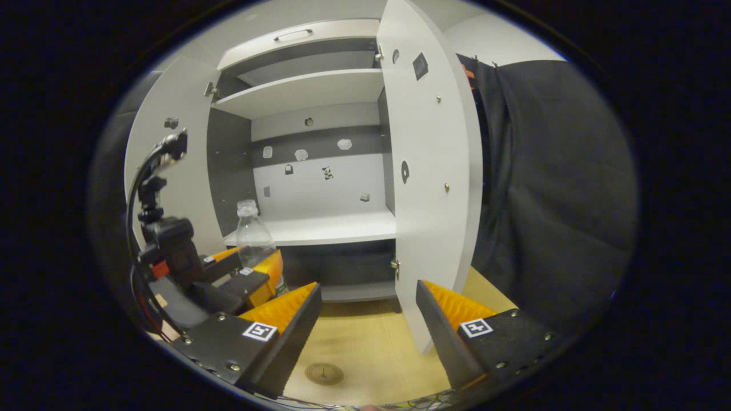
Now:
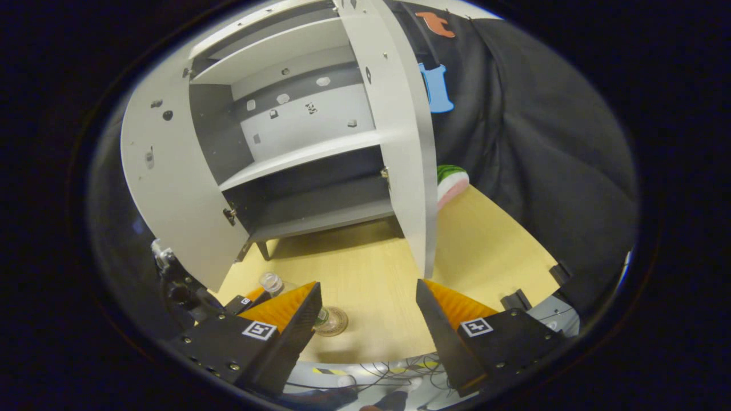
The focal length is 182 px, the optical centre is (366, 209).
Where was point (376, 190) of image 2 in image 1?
[381, 272]
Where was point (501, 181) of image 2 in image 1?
[495, 255]
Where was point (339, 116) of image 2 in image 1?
[353, 187]
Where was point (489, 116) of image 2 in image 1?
[495, 191]
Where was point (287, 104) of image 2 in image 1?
[304, 162]
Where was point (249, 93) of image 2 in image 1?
[268, 137]
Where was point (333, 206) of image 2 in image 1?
[334, 279]
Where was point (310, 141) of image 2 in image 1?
[320, 207]
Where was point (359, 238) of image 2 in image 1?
[355, 310]
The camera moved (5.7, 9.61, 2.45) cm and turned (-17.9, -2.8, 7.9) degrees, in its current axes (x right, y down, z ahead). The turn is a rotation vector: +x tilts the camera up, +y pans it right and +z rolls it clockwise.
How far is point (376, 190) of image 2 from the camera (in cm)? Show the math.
In image 1: (381, 272)
Lens distortion: too large to triangulate
Depth ≈ 61.1 cm
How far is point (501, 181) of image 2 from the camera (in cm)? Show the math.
In image 1: (495, 255)
Lens distortion: too large to triangulate
Depth ≈ 83.0 cm
